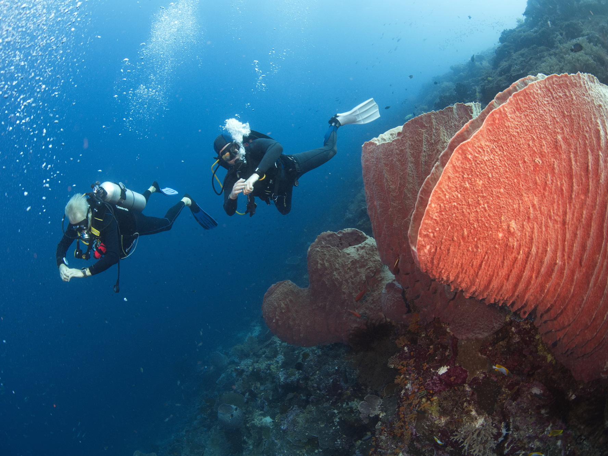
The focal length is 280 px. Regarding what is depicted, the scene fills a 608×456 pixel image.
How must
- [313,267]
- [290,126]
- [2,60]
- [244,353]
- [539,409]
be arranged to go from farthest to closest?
[290,126] > [2,60] > [244,353] > [313,267] > [539,409]

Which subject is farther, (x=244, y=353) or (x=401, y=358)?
(x=244, y=353)

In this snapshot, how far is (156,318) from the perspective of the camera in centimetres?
3503

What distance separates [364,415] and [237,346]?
10.8 metres

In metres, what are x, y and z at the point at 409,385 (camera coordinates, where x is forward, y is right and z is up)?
(2.44, 0.92, -1.38)

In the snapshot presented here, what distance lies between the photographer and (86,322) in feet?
145

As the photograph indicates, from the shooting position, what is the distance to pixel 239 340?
15653mm

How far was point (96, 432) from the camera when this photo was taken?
2006 cm

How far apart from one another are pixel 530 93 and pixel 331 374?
4644mm

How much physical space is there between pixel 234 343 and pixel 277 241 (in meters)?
22.1

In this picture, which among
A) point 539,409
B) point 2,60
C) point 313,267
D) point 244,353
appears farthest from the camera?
point 2,60

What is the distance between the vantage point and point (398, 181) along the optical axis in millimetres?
2406

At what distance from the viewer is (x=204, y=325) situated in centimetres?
2696

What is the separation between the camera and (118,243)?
18.1 feet

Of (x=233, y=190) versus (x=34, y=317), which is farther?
(x=34, y=317)

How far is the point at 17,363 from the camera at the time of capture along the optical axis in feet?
138

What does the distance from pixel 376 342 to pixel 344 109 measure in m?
55.8

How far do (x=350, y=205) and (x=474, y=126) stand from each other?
43.3 ft

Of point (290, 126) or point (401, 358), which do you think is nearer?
point (401, 358)

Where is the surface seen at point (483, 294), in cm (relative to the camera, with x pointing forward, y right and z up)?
(160, 103, -38)

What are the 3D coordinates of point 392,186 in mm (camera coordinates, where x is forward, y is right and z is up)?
(2434, 766, 357)

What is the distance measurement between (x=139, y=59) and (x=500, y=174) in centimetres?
5927

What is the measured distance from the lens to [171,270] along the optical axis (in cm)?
4632
